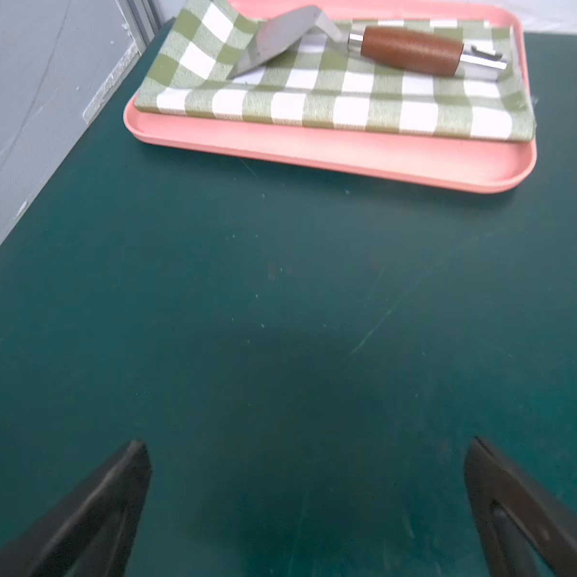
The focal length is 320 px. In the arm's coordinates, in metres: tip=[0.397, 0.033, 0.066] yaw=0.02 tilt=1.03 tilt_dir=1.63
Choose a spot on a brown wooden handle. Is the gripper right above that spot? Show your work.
Brown wooden handle: pixel (409, 49)
Spot straight below the gripper: (315, 474)
Offset right in the image ≈ 0.081 m
Offset up in the image ≈ 0.268 m
Image right, in the arm's axes = (cos(yaw), sin(yaw)) = (cos(0.02), sin(0.02)) = (1.000, 0.020)
Image up, in the arm's axes = (-sin(yaw), cos(yaw)) = (-0.020, 1.000)
Move = offset right × image right + offset up × image up = 0.081 × (1.000, 0.020) + 0.268 × (-0.020, 1.000) = (0.076, 0.270) m
Target = tip + move = (0.397, 0.033) + (0.076, 0.270) = (0.473, 0.303) m
Length of the move = √(0.076² + 0.270²) = 0.280 m
Lined up (within 0.02 m)? 0.280 ≥ 0.02, so no
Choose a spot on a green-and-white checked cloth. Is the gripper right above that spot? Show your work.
Green-and-white checked cloth: pixel (347, 105)
Spot straight below the gripper: (315, 474)
Offset right in the image ≈ 0.028 m
Offset up in the image ≈ 0.205 m
Image right, in the arm's axes = (cos(yaw), sin(yaw)) = (cos(0.02), sin(0.02)) = (1.000, 0.020)
Image up, in the arm's axes = (-sin(yaw), cos(yaw)) = (-0.020, 1.000)
Move = offset right × image right + offset up × image up = 0.028 × (1.000, 0.020) + 0.205 × (-0.020, 1.000) = (0.024, 0.206) m
Target = tip + move = (0.397, 0.033) + (0.024, 0.206) = (0.421, 0.239) m
Length of the move = √(0.024² + 0.206²) = 0.207 m
Lined up (within 0.02 m)? 0.207 ≥ 0.02, so no
